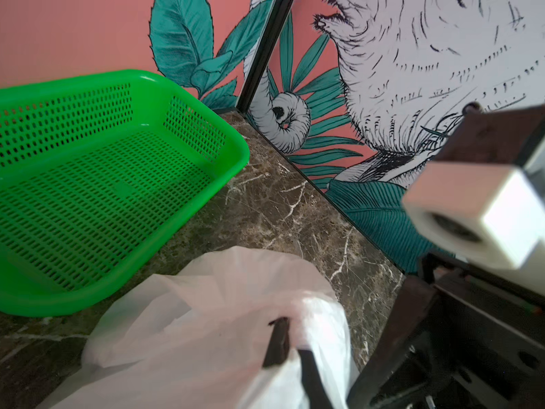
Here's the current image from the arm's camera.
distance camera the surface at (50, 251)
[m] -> I'd estimate 0.304 metres.
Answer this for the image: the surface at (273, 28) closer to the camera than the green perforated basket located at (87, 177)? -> No.
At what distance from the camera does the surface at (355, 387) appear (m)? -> Roughly 0.116 metres from the viewpoint.
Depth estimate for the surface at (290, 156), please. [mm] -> It's 754 millimetres away.
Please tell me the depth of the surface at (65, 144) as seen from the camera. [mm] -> The depth is 378 millimetres.
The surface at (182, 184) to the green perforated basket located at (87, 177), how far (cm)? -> Somewhere around 14.0 centimetres.
